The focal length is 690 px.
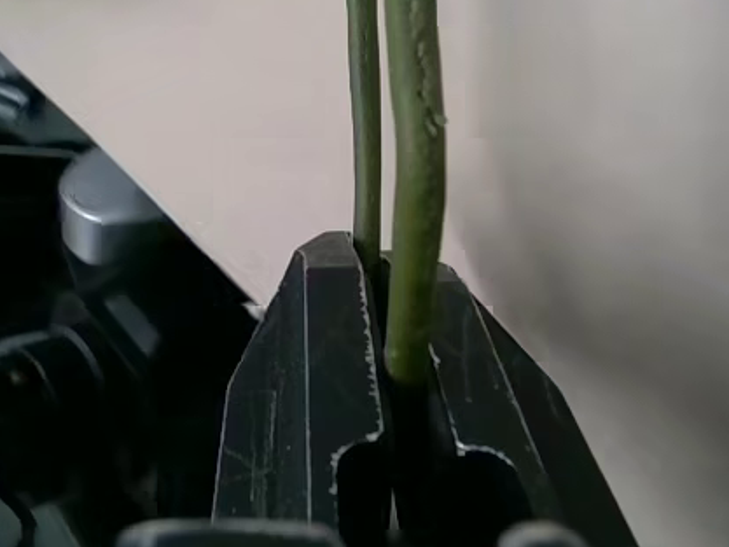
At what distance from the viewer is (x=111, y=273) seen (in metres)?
0.367

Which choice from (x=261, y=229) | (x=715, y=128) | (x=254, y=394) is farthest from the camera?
(x=261, y=229)

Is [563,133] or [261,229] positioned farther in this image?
[261,229]

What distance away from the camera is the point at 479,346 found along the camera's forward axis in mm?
70

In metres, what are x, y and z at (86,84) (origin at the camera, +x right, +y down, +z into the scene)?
(-0.090, -0.061, 0.215)

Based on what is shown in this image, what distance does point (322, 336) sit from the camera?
6.8cm

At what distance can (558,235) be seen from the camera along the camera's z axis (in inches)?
4.80

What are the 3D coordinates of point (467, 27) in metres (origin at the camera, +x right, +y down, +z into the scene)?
(0.019, -0.045, 0.125)

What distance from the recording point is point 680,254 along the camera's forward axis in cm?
11.0

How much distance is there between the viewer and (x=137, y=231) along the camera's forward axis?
0.387 metres

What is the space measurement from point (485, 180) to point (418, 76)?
7.4 centimetres

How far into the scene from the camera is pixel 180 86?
0.599 ft

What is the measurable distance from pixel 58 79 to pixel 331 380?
0.207 m

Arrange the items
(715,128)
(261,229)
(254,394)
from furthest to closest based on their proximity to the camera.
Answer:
(261,229) > (715,128) > (254,394)

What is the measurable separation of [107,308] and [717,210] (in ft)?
0.974

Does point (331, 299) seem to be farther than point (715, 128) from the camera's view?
No

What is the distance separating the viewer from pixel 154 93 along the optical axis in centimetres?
19.1

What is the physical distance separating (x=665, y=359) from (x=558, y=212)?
2.9 cm

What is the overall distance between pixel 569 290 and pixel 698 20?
4.7cm

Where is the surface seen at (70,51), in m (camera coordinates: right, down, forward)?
(-0.098, -0.074, 0.218)

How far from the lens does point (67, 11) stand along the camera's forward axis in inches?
8.44

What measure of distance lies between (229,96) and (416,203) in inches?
4.83

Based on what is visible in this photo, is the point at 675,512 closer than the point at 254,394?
No
